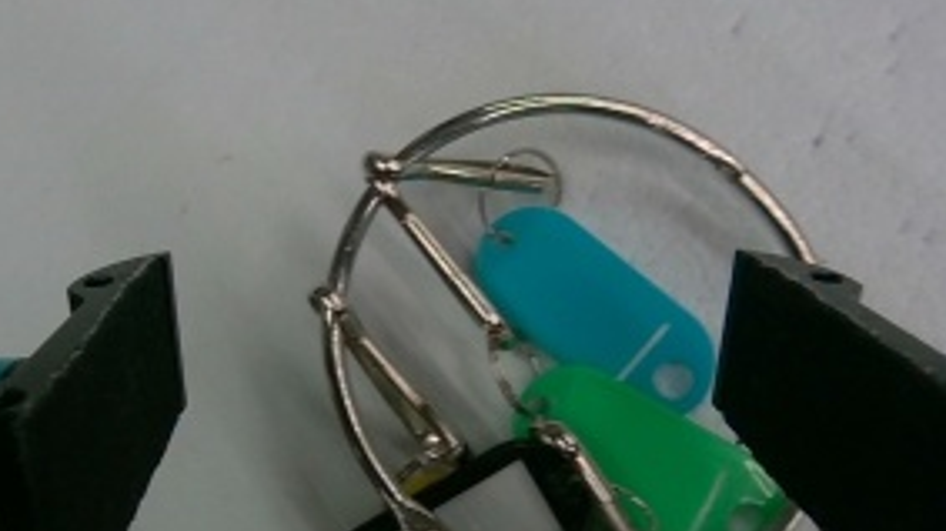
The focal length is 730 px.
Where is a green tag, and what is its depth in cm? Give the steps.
Location: (650, 469)
Edge pixels: (620, 499), (689, 417)
Apparent size = √((689 - 620)² + (499 - 417)²) = 107 px
Real size ≈ 1.9 cm
Distance from the camera = focal length · real size / apparent size = 730 · 1.9 / 107 = 13.0 cm
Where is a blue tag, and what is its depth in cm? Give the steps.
Location: (576, 305)
Edge pixels: (562, 359), (632, 265)
Apparent size = √((632 - 562)² + (359 - 265)²) = 117 px
Real size ≈ 2.1 cm
Distance from the camera = focal length · real size / apparent size = 730 · 2.1 / 117 = 13.1 cm
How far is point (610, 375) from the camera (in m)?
0.127
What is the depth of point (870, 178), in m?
0.134
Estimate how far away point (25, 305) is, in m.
0.158
